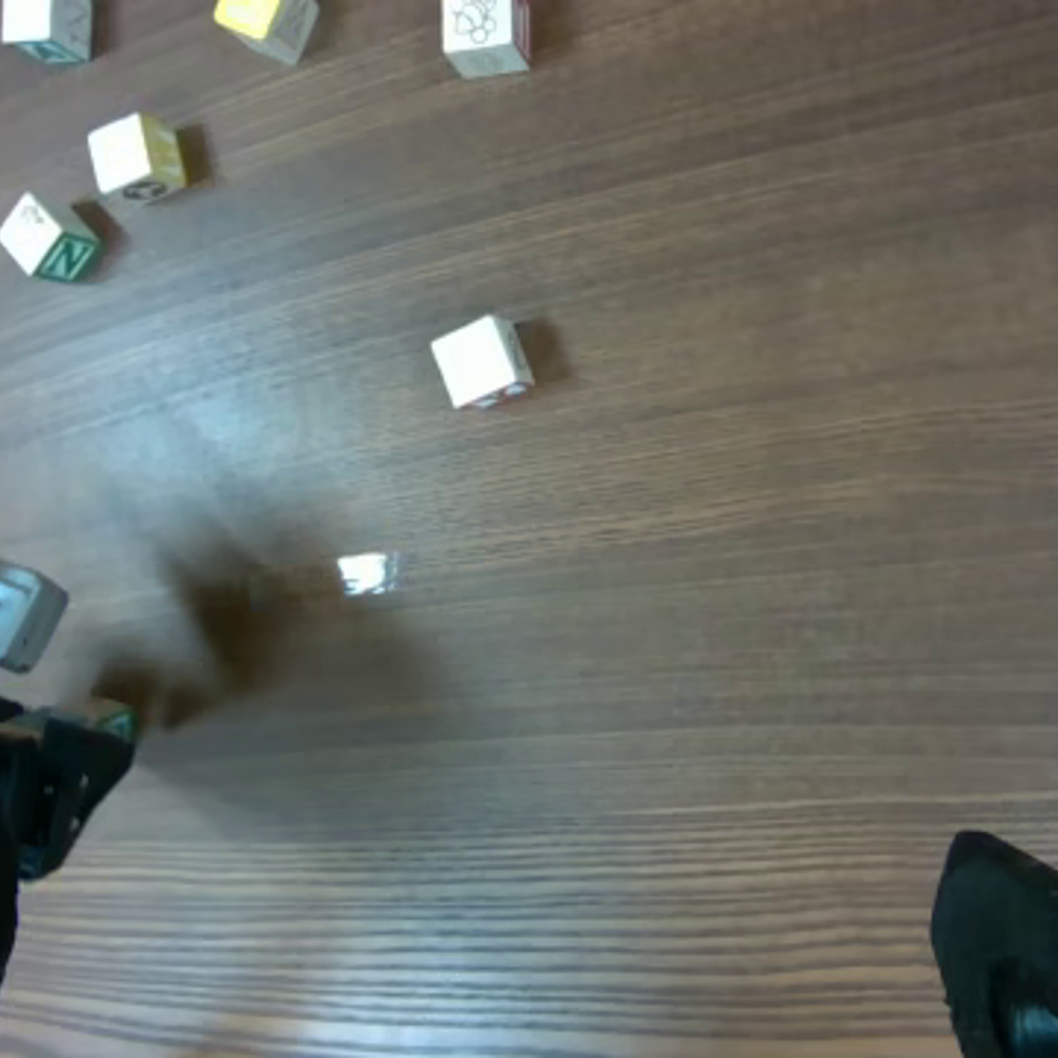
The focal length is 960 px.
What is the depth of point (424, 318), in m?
0.441
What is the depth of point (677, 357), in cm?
40.6
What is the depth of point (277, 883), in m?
0.486
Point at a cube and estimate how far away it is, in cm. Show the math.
Location: (480, 351)
Edge pixels: (469, 326), (497, 400)
Apparent size = √((497 − 469)² + (400 − 326)²) = 79 px
Physical size ≈ 3.4 cm
Distance = focal length × physical size / apparent size = 960 × 3.4 / 79 = 41.3 cm
